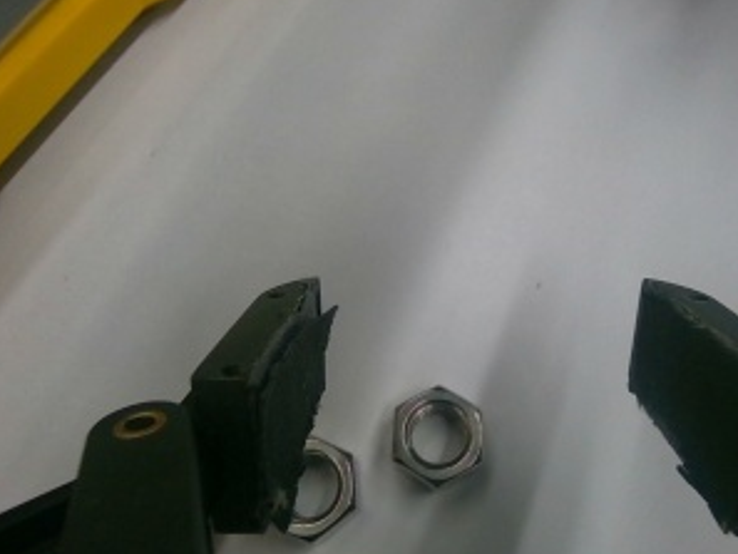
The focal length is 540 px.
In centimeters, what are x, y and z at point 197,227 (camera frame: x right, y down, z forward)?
(-4.9, -1.4, 16.4)

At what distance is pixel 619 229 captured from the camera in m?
0.150

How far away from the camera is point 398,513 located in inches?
4.86

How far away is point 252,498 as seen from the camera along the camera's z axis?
0.233 ft

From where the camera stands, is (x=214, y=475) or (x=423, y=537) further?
(x=423, y=537)

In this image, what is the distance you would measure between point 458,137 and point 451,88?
0.022 meters

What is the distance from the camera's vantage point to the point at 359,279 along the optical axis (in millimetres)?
151

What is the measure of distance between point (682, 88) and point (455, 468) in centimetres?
14.9

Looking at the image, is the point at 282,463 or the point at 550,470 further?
the point at 550,470

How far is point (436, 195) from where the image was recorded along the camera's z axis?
0.161 meters

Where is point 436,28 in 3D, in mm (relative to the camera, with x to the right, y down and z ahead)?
(25, -90, 193)

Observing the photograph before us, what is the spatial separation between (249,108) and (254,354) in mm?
128

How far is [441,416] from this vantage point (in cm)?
13.0

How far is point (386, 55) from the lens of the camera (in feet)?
0.619

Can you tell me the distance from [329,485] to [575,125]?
0.131 m

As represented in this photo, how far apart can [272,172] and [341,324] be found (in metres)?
0.056

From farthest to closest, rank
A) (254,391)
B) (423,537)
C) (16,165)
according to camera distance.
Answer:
1. (16,165)
2. (423,537)
3. (254,391)

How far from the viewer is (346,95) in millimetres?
182

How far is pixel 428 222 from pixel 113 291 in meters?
0.090

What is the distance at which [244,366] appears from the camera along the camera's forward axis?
7.2cm

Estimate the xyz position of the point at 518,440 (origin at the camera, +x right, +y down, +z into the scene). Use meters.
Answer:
(0.037, 0.040, 0.128)

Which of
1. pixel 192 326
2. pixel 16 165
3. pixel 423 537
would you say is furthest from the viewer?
pixel 16 165
